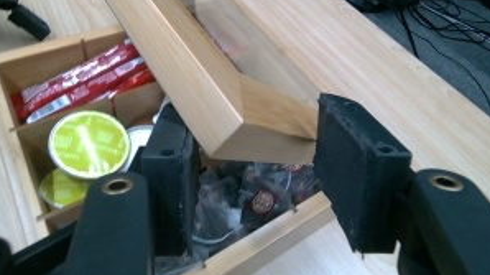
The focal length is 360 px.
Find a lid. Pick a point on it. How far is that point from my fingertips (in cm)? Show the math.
Where the fingertips would meet: pixel (256, 117), depth ≈ 11.2 cm
Lid: pixel (89, 140), depth ≈ 24.6 cm
Ahead = object depth − fingertip depth = 24.6 − 11.2 = 13.4 cm
Right of the fingertips ≈ -10.4 cm
Down from the fingertips ≈ 2.4 cm
Distance = √(ahead² + right² + down²) = √(13.4² + (-10.4)² + 2.4²) = 17.1 cm
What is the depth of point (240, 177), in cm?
26.9
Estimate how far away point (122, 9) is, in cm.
10.7
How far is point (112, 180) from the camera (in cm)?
6.9
